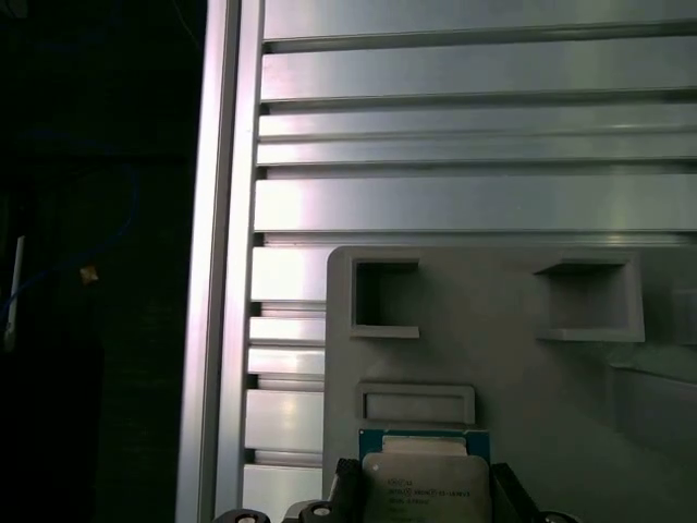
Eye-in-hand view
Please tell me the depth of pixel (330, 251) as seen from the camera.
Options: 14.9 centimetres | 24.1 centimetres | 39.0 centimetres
24.1 centimetres

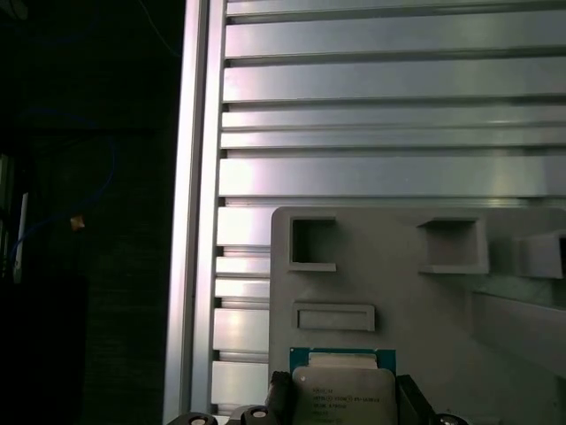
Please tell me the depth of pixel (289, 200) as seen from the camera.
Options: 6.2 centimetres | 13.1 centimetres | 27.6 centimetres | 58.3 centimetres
27.6 centimetres

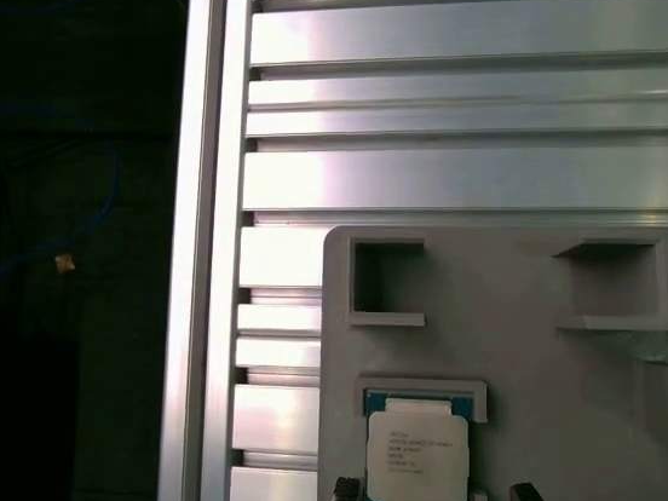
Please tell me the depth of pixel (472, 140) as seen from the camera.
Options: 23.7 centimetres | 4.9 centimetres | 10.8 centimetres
23.7 centimetres

